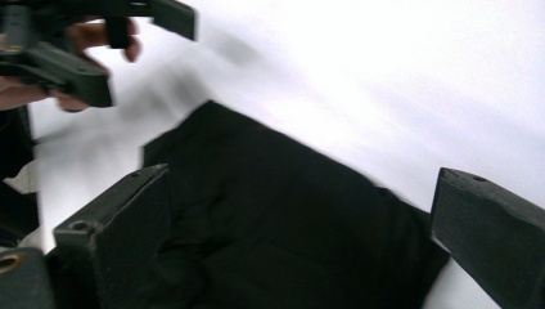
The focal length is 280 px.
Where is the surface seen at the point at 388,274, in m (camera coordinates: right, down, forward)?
(0.058, 0.059, 0.137)

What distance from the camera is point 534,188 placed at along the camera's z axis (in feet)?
0.45

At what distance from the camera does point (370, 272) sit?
0.14 m

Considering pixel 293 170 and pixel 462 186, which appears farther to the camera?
pixel 293 170

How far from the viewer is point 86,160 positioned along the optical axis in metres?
0.28

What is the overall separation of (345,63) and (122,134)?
22.2cm

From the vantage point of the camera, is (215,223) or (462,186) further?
(215,223)

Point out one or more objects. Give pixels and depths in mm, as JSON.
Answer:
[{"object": "cloth", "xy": [276, 225], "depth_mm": 171}]

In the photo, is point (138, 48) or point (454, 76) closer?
point (454, 76)

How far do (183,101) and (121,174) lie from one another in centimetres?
8.8

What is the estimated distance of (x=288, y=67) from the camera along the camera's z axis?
23.9 centimetres

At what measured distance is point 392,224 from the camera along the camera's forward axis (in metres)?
0.14

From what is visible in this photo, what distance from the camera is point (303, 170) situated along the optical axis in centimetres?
18.0

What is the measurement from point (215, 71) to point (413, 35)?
0.17 metres

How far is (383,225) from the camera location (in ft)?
0.48

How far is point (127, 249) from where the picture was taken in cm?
6.4

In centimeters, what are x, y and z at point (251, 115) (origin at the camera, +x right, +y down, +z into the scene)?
(-1.6, -3.3, 22.8)

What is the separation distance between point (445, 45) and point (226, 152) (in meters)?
0.17
